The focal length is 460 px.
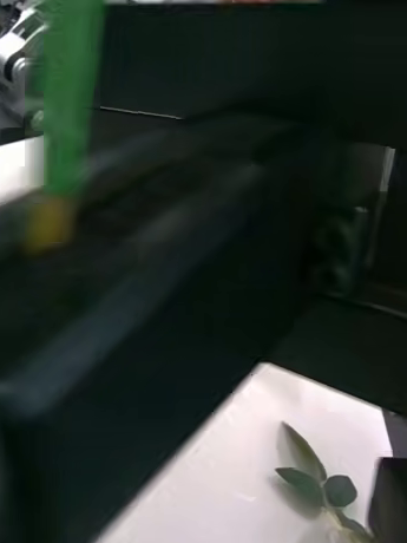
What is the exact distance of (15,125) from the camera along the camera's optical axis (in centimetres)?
232.5

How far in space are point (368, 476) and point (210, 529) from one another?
0.800 ft

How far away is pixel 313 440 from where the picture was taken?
54.9 centimetres

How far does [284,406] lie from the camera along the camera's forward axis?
576 mm

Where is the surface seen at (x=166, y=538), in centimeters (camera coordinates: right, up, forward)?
(-2.8, -20.4, 36.4)

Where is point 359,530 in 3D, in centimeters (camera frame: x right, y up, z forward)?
(15.1, -25.1, 46.5)

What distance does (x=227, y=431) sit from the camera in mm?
489

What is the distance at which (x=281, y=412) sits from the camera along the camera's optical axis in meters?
0.561

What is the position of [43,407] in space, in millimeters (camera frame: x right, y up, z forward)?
(-19, -16, 56)

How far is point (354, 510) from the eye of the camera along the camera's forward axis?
49.0cm

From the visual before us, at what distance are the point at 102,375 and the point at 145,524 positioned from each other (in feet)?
1.169

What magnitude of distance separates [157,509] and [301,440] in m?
0.211

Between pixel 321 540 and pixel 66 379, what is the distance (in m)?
0.464

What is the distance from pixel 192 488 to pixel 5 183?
495mm

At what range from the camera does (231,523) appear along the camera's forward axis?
0.404 m

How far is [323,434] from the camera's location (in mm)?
567

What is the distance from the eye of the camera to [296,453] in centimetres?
51.2
